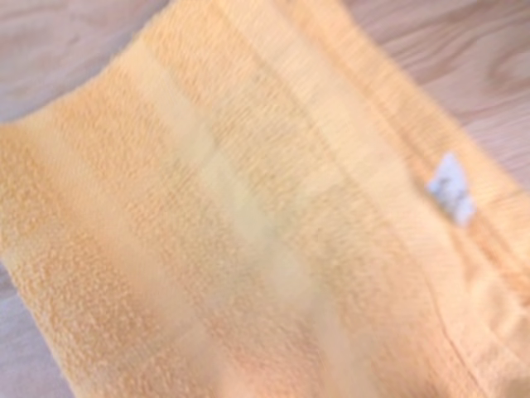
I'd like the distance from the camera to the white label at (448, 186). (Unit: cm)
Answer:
approximately 22.0 centimeters
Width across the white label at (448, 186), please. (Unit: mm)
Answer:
approximately 16 millimeters
